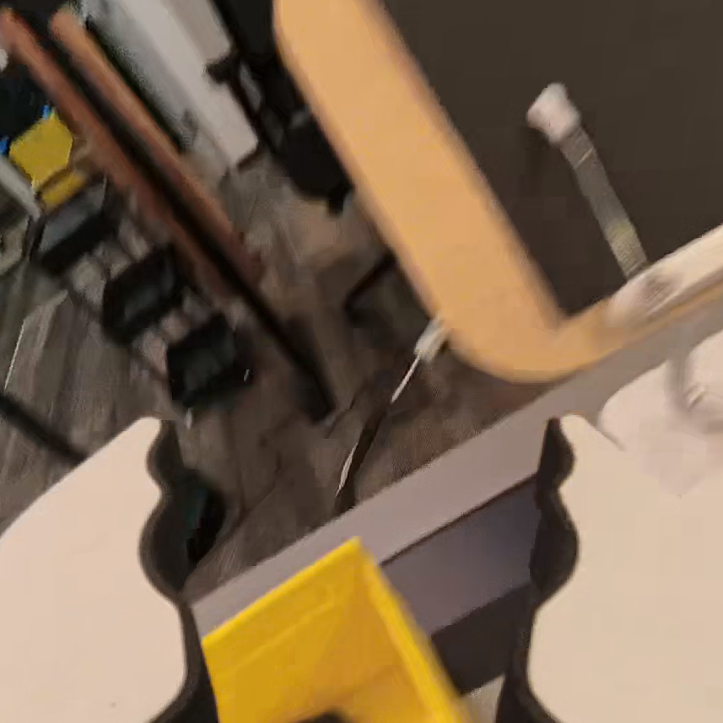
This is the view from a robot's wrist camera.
excess range of the point at (45, 194) relative to the point at (488, 434) (cm)	232
the point at (626, 180) distance from lens (cm)	29
the point at (45, 194)–the point at (626, 180) distance (cm)	292
the point at (580, 105) range from camera (cm)	30
the point at (456, 61) range from camera (cm)	32
